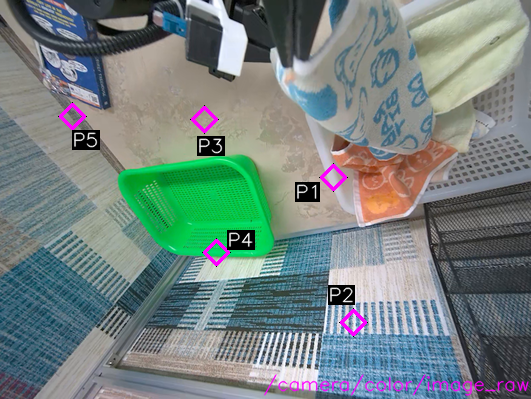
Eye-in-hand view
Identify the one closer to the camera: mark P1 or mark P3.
mark P1
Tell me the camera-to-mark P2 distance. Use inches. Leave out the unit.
16.0
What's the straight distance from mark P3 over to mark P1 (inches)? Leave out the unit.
12.8
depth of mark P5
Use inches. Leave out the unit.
27.3
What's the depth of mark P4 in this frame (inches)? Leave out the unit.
25.2
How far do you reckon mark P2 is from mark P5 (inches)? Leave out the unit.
34.0
